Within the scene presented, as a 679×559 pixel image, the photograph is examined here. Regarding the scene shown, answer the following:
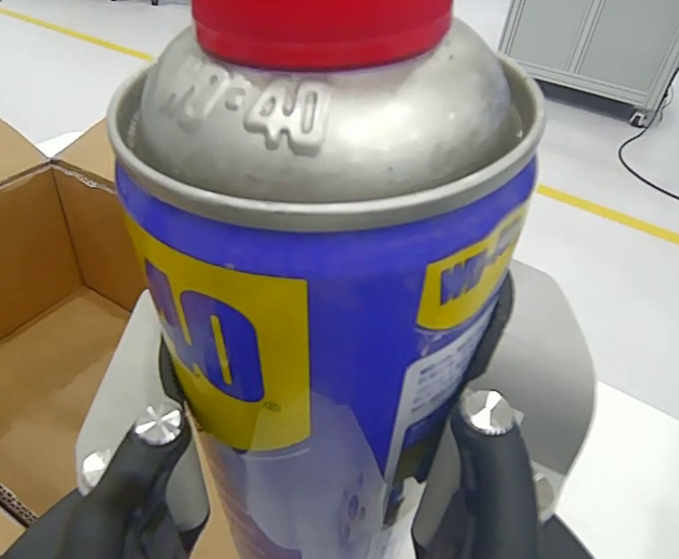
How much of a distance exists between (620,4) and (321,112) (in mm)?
3215

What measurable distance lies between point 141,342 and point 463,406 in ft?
0.22

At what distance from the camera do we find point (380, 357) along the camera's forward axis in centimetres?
7.6

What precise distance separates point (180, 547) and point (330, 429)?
0.04 meters

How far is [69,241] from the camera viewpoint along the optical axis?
507 millimetres

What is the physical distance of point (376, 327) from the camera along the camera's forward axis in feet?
0.24

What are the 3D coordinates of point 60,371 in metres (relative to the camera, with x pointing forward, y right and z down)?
(0.466, -0.266, 0.088)

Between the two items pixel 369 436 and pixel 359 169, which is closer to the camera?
pixel 359 169

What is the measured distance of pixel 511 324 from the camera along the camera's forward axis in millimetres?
97

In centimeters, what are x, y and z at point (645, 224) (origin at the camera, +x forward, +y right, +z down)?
(201.9, 116.0, -20.8)

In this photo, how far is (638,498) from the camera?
1.443ft

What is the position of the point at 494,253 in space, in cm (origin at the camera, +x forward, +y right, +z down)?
(7.4, 2.1, -0.4)

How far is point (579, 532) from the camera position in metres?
0.41

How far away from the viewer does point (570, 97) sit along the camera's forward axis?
3066 millimetres

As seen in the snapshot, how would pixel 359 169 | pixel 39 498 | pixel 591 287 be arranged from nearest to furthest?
pixel 359 169 → pixel 39 498 → pixel 591 287

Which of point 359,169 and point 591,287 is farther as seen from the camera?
point 591,287

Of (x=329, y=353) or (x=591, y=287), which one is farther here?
(x=591, y=287)

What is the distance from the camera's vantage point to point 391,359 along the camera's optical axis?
0.254ft

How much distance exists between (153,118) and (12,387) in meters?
0.48

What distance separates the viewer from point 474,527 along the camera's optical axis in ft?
0.24

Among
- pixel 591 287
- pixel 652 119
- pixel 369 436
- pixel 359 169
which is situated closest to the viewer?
pixel 359 169

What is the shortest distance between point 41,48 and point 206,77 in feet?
11.04

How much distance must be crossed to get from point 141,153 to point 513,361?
0.07 meters
